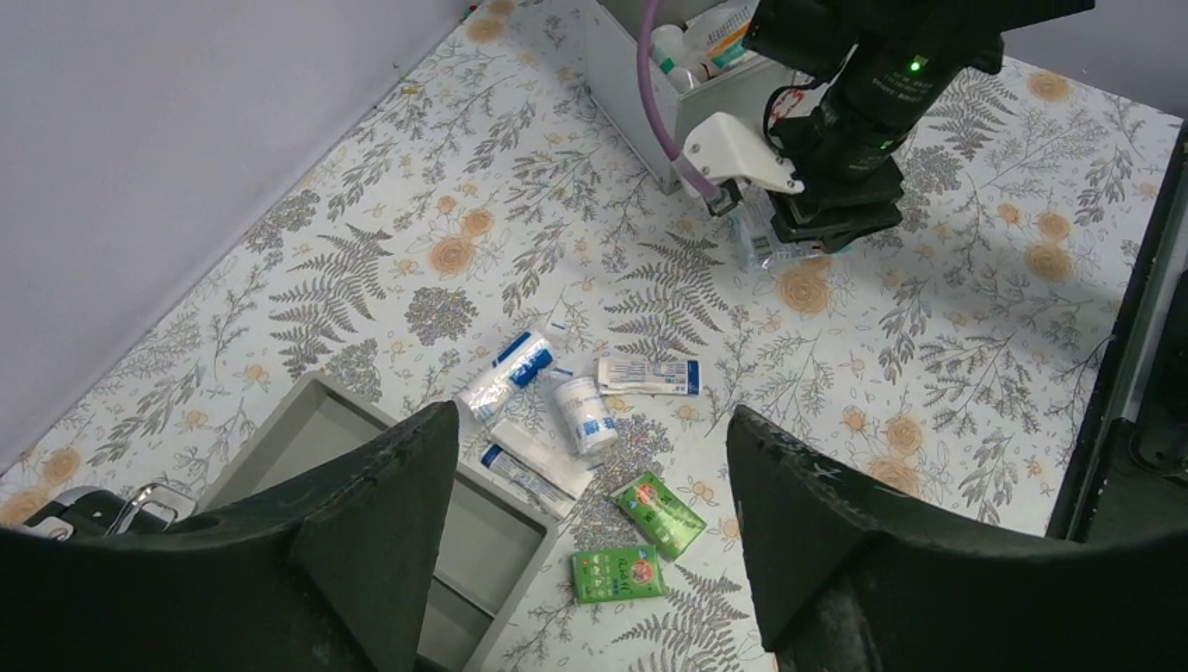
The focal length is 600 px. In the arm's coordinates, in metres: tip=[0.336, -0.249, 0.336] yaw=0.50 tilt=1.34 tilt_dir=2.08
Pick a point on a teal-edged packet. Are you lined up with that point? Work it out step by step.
Teal-edged packet: pixel (666, 518)
Going straight down, the gripper lands at: (609, 562)
Error right in the picture ≈ 0.041 m
Error up in the picture ≈ 0.029 m
Picture right, in the arm's axes = (cos(yaw), sin(yaw)) = (cos(0.50), sin(0.50)) = (0.878, 0.479)
Picture up, in the arm's axes = (-sin(yaw), cos(yaw)) = (-0.479, 0.878)
Move = error right * picture right + error up * picture up = 0.041 * (0.878, 0.479) + 0.029 * (-0.479, 0.878) = (0.022, 0.045) m
New position = tip + move = (0.336, -0.249) + (0.022, 0.045) = (0.358, -0.204) m
Length of the move = sqrt(0.022^2 + 0.045^2) = 0.050 m
Lined up (within 0.02 m)? 0.050 >= 0.02, so no
